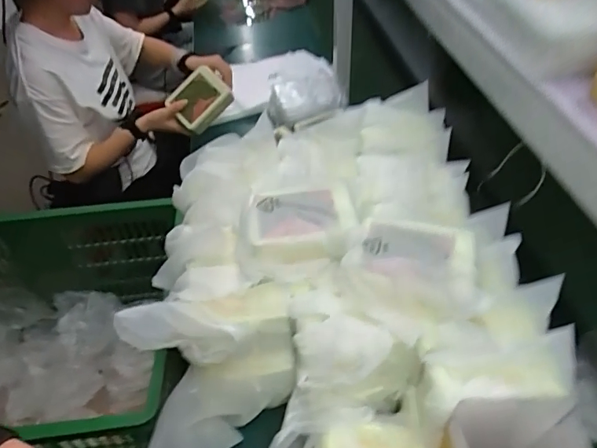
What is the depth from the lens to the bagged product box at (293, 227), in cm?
63.0
